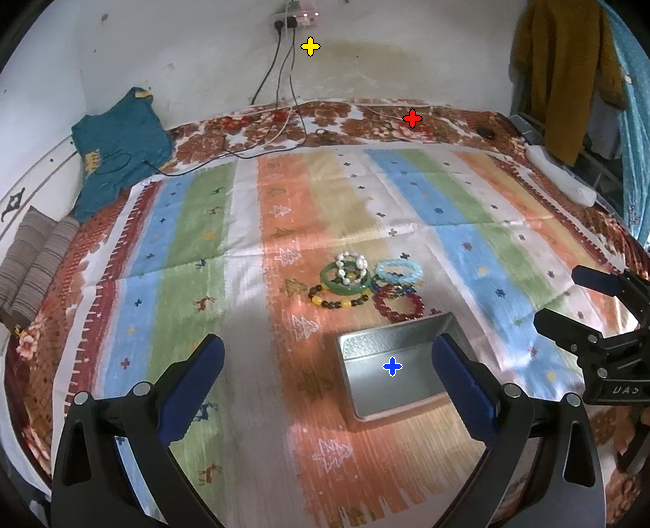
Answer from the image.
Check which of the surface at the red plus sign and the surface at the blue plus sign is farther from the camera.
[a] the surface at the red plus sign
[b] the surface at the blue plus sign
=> a
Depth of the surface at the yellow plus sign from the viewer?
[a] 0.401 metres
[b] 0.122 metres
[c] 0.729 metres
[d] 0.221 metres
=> c
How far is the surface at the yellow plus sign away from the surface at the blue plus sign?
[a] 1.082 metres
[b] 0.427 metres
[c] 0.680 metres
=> a
